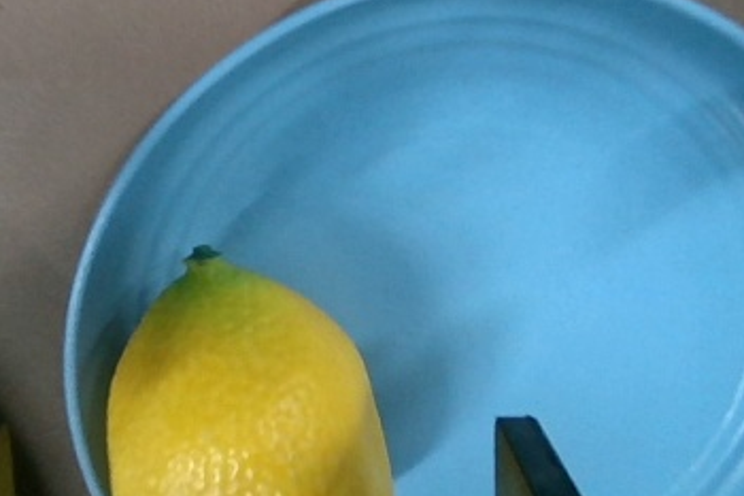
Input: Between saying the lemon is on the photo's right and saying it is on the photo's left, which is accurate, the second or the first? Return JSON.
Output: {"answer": "the second"}
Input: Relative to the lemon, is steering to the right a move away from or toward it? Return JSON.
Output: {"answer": "away from"}
